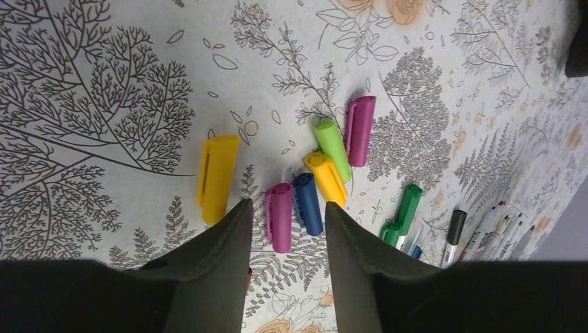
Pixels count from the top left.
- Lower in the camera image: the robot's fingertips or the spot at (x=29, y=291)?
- The spot at (x=29, y=291).
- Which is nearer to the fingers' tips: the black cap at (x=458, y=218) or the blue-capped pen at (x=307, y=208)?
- The blue-capped pen.
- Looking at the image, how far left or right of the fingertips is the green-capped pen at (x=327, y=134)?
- Right by 1.9 centimeters.
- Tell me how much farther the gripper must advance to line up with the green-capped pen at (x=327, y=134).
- 3.2 centimeters.
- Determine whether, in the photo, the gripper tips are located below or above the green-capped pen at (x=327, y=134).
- Below.
